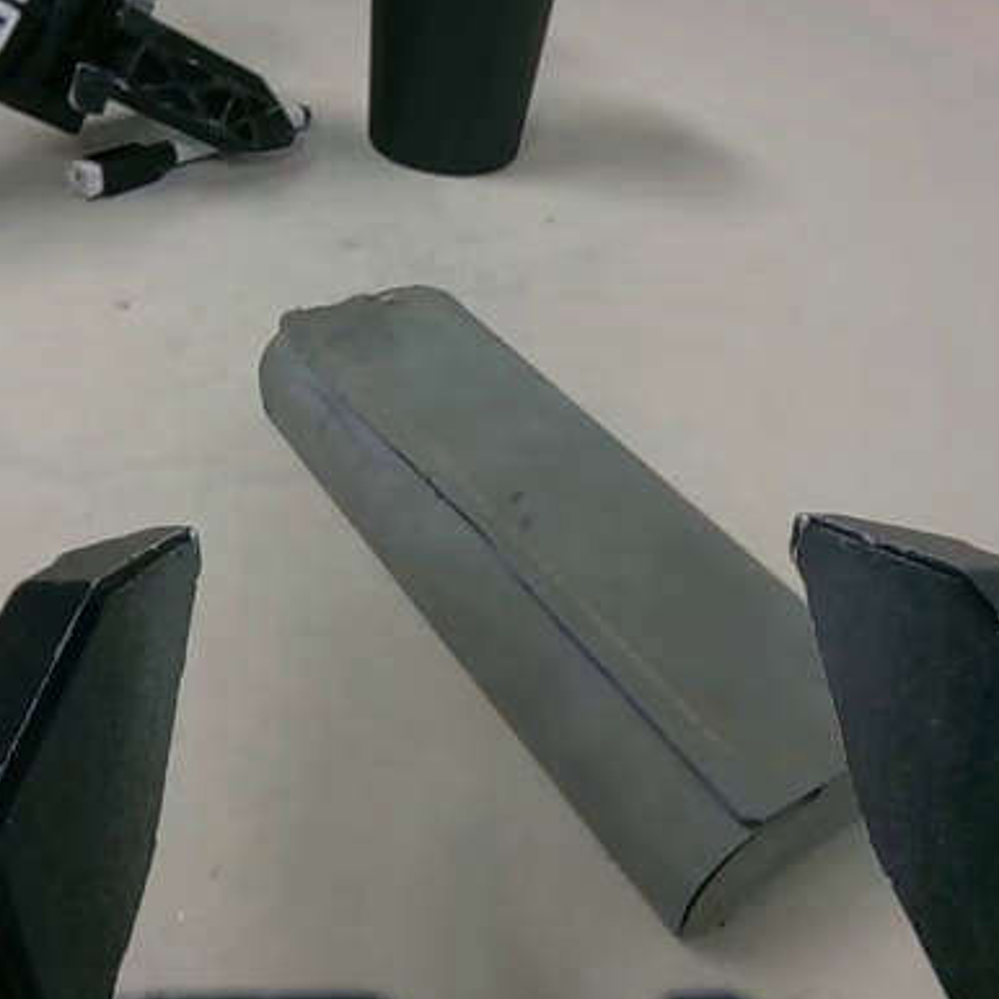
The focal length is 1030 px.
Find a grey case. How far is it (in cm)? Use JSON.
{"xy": [643, 656], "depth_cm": 17.2}
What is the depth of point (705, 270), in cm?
35.1
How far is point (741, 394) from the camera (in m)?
0.291
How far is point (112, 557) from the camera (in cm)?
8.8
